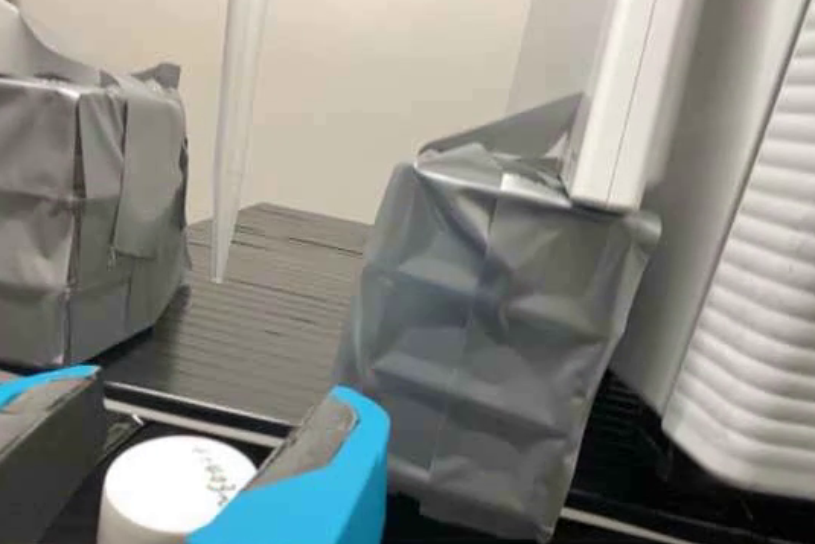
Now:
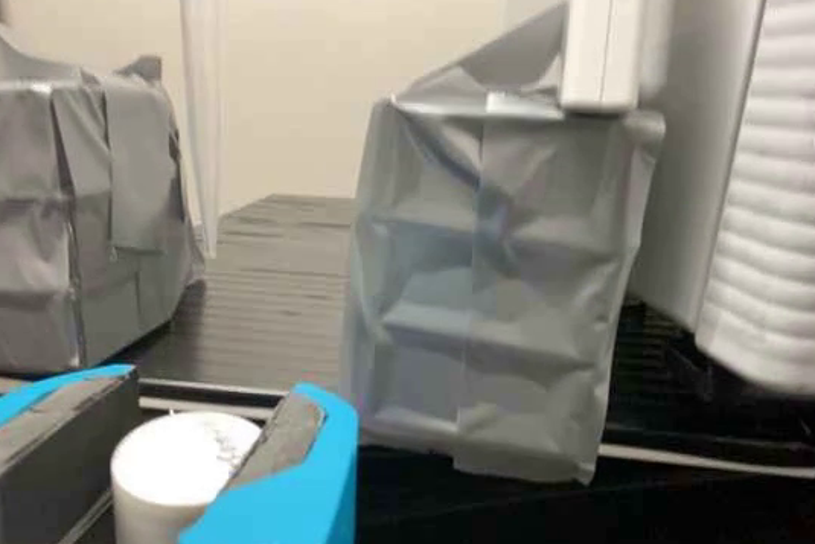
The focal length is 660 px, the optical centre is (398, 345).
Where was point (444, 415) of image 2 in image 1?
[418, 462]
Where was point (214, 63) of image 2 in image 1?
[248, 101]
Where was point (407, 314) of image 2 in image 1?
[398, 363]
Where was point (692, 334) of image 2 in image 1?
[659, 418]
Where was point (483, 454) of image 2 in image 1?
[450, 505]
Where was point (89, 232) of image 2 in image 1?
[92, 235]
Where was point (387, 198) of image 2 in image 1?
[396, 254]
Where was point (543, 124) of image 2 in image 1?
[550, 209]
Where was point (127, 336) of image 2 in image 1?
[111, 338]
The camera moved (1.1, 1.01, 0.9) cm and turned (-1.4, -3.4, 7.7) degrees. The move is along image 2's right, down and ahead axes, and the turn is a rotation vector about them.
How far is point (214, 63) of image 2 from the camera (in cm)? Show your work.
Match in image 1: (248, 101)
Lens distortion: small
With the camera's turn undone = (248, 101) rotated by (1.4, 3.4, -7.7) degrees = (255, 106)
Parallax in y = 106 − 63 = 43 px
Pixels from centre = 106 − 345 = -239 px
Depth = (focal length × move down − pixels from centre × move ahead) ÷ parallax = (660 × 1.01 − (-239) × 0.9) ÷ 43 = (666.6 − (-215.1)) ÷ 43 = 881.7 ÷ 43 = 20.5 cm
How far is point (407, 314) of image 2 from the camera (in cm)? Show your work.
Match in image 1: (398, 363)
Lens distortion: small
With the camera's turn undone = (398, 363) rotated by (1.4, 3.4, -7.7) degrees = (438, 344)
Parallax in x = 438 − 407 = 31 px
Pixels from centre = 438 − 398 = 40 px
Depth = (focal length × move right − pixels from centre × move ahead) ÷ parallax = (660 × 1.1 − 40 × 0.9) ÷ 31 = (726 − 36) ÷ 31 = 690 ÷ 31 = 22.3 cm
